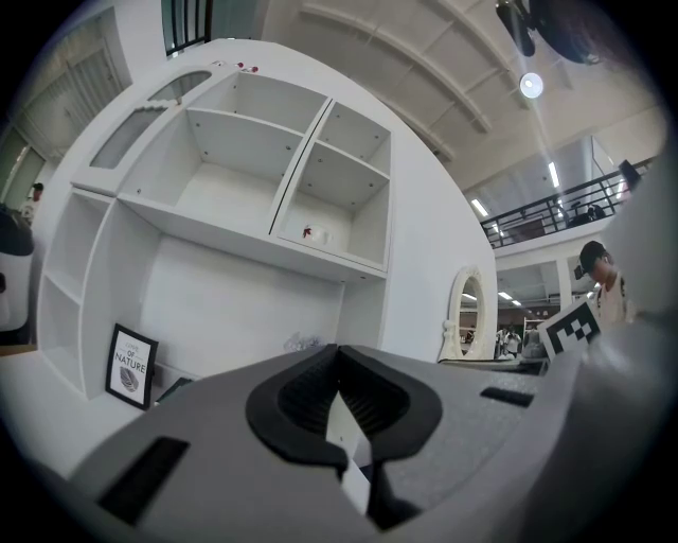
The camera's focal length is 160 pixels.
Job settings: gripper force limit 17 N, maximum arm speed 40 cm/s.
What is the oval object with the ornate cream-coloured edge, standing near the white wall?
A framed mirror

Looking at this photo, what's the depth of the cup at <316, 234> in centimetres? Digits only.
44.8

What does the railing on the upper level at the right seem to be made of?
It seems to be made of dark-painted metal.

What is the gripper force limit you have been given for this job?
The gripper force limit is 17 N.

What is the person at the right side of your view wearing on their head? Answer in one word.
Cap

